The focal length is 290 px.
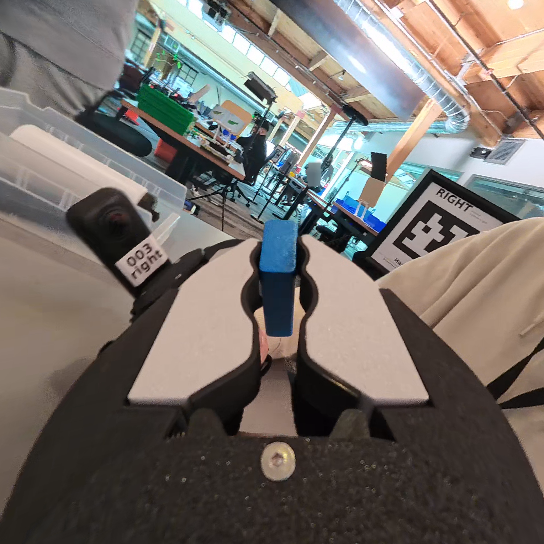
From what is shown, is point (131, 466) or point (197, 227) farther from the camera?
point (197, 227)

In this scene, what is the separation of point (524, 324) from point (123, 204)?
43.6 cm

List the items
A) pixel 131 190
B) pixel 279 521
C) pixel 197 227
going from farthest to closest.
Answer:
pixel 197 227, pixel 131 190, pixel 279 521

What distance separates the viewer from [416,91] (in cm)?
400.6

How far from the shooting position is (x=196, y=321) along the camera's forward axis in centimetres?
8.3

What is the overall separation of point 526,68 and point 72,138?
13.962ft

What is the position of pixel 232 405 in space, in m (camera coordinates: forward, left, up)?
(0.073, 0.010, -0.033)

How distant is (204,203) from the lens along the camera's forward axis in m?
3.43

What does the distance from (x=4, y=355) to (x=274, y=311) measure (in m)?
0.23

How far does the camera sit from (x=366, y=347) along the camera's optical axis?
7.4 centimetres

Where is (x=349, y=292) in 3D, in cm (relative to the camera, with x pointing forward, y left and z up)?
(9.2, -2.5, -0.7)

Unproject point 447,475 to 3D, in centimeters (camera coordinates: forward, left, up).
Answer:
(4.7, -2.9, -3.4)

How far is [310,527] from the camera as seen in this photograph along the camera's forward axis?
43 mm

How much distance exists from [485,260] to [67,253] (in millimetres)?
548

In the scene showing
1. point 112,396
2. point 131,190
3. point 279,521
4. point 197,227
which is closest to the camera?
point 279,521

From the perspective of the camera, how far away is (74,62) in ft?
2.13

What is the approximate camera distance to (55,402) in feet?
0.74

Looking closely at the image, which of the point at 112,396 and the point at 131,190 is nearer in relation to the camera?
the point at 112,396

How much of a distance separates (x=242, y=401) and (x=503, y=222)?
2.749 ft

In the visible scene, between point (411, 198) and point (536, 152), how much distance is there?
438.9 cm

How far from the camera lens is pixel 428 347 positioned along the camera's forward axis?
0.07m

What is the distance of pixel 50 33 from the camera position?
1.971 feet
